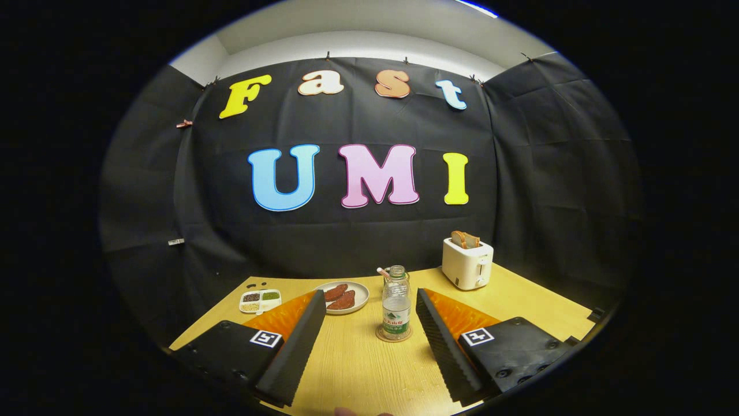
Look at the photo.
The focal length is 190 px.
Work out how far the coaster located at <394, 337> is from the camera's viewpoint. Round it. -> 34 centimetres.
Depth of pixel <259, 118> from the viewer? Round it. -> 63 centimetres.
What's the z-distance of pixel <314, 218> from the camera? Round it. -> 73 centimetres.
I'd like the distance from the camera to pixel <372, 238>. Round it. -> 79 centimetres.
Work out how far the coaster located at <394, 337> is from pixel <372, 238>. Round it. -> 50 centimetres.
Say the depth of pixel <510, 102>. Round it. -> 75 centimetres.
